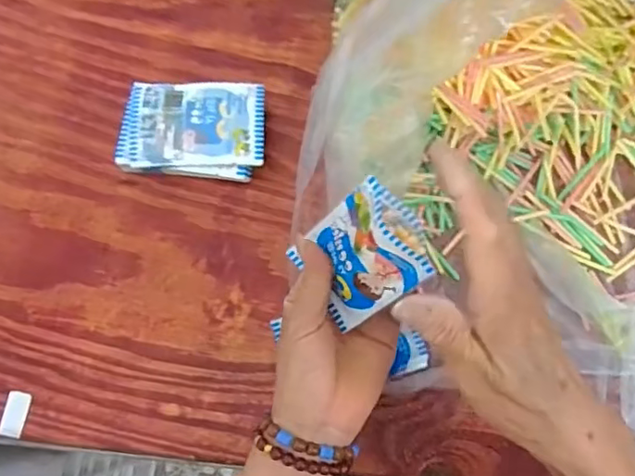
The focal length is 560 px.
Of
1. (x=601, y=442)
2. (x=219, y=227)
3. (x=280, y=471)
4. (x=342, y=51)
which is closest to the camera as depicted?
(x=601, y=442)

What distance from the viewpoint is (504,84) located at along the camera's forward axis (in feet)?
1.378

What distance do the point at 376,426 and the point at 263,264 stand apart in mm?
152

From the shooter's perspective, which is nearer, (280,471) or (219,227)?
(280,471)

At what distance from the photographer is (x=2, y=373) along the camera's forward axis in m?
0.452

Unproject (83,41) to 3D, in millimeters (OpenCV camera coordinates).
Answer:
(-198, -167, 505)

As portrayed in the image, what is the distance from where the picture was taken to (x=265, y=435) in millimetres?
343

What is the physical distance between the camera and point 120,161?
45.9cm

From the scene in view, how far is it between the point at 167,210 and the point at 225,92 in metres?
0.106

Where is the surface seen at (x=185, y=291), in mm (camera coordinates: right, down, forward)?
(-103, 42, 451)

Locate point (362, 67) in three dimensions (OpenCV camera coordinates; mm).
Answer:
(30, -112, 374)

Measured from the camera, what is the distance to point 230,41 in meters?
0.502

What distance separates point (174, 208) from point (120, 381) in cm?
14.1

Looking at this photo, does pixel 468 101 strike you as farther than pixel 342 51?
Yes

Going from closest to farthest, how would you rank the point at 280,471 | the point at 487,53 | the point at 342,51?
the point at 280,471 < the point at 342,51 < the point at 487,53

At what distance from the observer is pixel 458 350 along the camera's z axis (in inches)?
10.34

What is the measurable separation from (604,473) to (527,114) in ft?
0.905

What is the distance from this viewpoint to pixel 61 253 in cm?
46.5

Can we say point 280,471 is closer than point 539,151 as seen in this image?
Yes

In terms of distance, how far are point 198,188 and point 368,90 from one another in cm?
17.0

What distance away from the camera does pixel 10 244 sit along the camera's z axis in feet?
1.551

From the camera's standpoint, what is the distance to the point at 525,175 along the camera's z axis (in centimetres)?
44.3

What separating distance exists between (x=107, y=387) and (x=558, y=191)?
1.268ft
